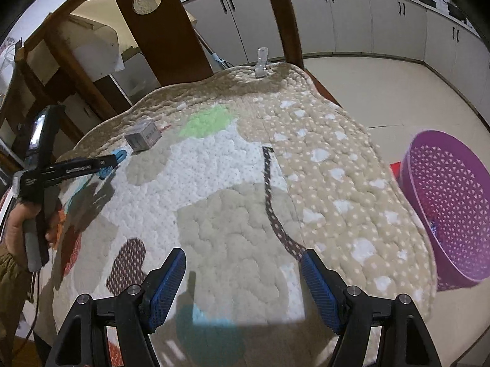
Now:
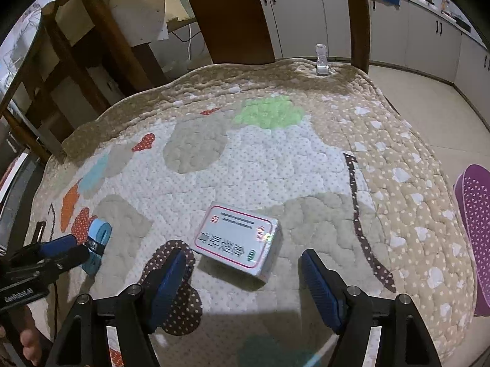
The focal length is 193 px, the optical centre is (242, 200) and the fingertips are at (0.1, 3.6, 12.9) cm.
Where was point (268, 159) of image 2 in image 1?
[198, 163]
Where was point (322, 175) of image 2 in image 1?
[239, 168]
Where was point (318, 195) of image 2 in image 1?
[234, 186]
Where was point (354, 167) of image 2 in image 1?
[270, 157]
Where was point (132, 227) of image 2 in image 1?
[105, 233]
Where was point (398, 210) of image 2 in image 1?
[313, 187]
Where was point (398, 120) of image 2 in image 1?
[323, 104]
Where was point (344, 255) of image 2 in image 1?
[255, 234]
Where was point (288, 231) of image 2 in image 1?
[209, 219]
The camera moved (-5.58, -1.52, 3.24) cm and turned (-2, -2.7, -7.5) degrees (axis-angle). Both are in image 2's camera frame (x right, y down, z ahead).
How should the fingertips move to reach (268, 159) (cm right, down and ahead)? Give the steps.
Same point in image 1: (198, 163)
Lens distortion: small
Corrected for the turn = (198, 163) rotated by (2, 2.7, 7.5) degrees = (213, 152)
Parallax in x = 213 - 268 = -55 px
Pixels from centre = 213 - 242 = -29 px
Depth = (focal length * move right - pixels from centre * move ahead) / parallax = (193 * (-5.58) - (-29) * 3.24) / (-55) = (-1076.94 - (-93.96)) / (-55) = -982.98 / (-55) = 17.9 cm
Right of the camera = (x - centre x) * depth / focal length = (268 - 242) * 17.9 / 193 = 2.4 cm
Down from the camera = (y - centre y) * depth / focal length = (159 - 200) * 17.9 / 193 = -3.8 cm
Offset = (right, down, depth) - fingertips = (2.4, -3.8, 17.9) - (0.1, 3.6, 12.9) = (2.3, -7.4, 5.0) cm
Between the fingers? no
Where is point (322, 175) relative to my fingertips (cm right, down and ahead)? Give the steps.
Same point in image 1: (239, 168)
Lens distortion: too large to triangulate
Estimated depth: about 15.0 cm
Right of the camera: about 6.6 cm
Down from the camera: about -2.1 cm
Offset = (right, down, depth) - fingertips = (6.6, -2.1, 15.0) - (0.1, 3.6, 12.9) = (6.5, -5.7, 2.1) cm
Between the fingers? no
